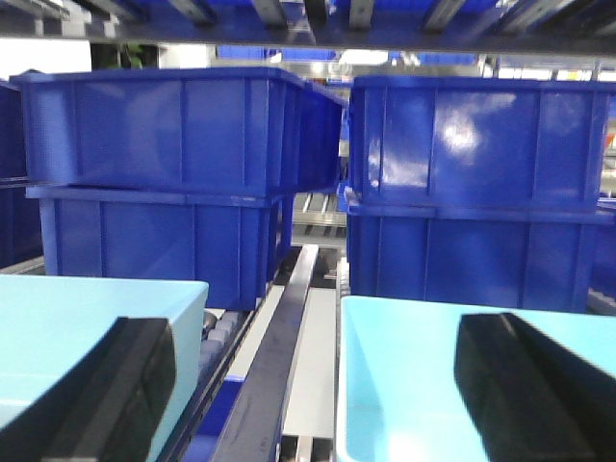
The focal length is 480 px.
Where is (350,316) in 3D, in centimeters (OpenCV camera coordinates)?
(3.7, 8.8, 41.5)

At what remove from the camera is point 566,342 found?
1.382 ft

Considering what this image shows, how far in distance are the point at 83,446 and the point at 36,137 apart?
2.470 ft

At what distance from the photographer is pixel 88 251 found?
69.0 cm

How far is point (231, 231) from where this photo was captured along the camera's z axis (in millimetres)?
660

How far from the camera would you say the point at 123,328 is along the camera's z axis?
0.108 metres

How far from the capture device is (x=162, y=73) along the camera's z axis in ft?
2.126

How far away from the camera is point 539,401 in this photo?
8.5cm

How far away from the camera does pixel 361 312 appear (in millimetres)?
417

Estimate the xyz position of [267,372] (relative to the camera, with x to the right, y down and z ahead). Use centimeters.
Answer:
(-4.1, 16.1, 48.6)

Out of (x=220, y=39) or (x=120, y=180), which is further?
(x=220, y=39)

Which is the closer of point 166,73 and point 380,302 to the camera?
point 380,302

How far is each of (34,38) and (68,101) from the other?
31.0 centimetres

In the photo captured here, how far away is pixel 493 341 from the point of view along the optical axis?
0.338 feet

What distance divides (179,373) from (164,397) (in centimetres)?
30.7

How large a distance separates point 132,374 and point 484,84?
0.629 metres

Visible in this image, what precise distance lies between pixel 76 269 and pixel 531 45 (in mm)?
807

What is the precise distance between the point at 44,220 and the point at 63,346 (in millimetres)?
338

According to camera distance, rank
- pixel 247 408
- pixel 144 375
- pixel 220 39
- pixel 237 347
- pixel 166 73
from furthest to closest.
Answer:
pixel 220 39 > pixel 166 73 > pixel 237 347 > pixel 247 408 > pixel 144 375

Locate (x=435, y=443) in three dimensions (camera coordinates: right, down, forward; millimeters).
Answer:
(104, 186, 391)

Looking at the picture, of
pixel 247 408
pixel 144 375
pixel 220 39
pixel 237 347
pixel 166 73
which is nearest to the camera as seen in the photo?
pixel 144 375

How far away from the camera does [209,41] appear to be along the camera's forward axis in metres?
0.872

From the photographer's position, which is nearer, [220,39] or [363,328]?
[363,328]
